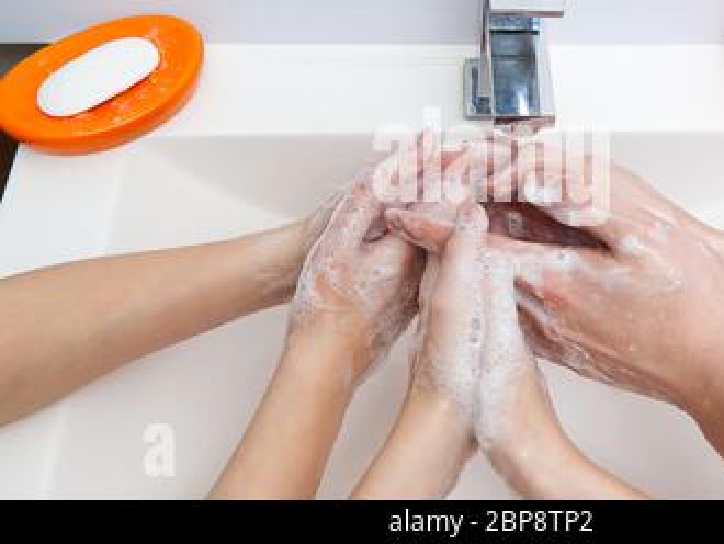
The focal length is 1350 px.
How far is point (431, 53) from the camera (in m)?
0.88
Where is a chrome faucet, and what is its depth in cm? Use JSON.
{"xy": [516, 3], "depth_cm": 69.6}
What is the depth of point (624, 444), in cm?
82.6
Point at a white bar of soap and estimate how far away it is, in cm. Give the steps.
Position in the image: (97, 75)
Edge pixels: (38, 106), (154, 47)
Apparent span = sqrt((154 - 38)**2 + (106 - 47)**2) = 130 px
Actual span ~ 8.0 cm
Depth = focal length * actual span / apparent span = 1350 * 8.0 / 130 = 83.1 cm
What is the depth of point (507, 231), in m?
0.81
